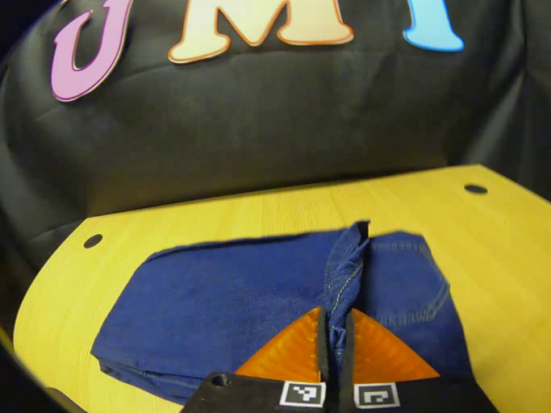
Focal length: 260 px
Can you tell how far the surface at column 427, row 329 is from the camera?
Around 15.2 centimetres.
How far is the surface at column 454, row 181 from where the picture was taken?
It's 47.8 centimetres away.
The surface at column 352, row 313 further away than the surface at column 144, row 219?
No.
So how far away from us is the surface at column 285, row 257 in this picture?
It's about 30.2 centimetres away.
